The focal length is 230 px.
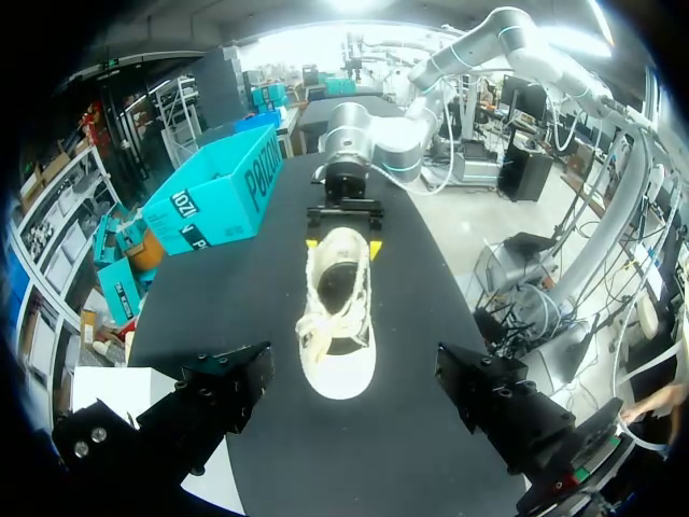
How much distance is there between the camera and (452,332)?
11.99 inches

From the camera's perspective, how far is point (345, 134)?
39.9 cm

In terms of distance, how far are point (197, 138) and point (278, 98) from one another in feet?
2.40

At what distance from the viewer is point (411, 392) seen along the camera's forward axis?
256mm

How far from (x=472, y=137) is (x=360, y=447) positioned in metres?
2.36

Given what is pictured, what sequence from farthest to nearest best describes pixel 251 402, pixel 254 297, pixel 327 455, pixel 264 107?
pixel 264 107 > pixel 254 297 > pixel 327 455 > pixel 251 402

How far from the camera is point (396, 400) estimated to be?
0.25 m

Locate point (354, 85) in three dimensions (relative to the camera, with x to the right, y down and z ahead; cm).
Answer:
(-2.5, -220.6, 209.2)

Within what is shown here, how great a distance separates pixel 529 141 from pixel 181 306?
8.518ft

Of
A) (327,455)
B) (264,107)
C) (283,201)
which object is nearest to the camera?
(327,455)

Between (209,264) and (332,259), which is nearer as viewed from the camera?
(332,259)

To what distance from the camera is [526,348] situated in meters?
0.79

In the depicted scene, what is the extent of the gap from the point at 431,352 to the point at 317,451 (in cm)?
20.3

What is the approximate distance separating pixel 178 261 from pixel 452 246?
147.3 centimetres

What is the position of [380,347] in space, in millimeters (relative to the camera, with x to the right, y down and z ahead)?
(33, 109, 300)

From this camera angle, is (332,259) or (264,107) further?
(264,107)

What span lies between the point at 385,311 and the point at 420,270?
0.329ft

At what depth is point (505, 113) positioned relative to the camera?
4.882 ft

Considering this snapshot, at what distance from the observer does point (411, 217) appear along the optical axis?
1.558 feet

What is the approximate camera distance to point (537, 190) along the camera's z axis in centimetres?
165.7

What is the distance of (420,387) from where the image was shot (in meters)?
0.26

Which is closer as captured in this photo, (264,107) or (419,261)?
(419,261)

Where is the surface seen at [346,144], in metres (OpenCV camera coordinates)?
(-0.020, -0.237, 0.391)
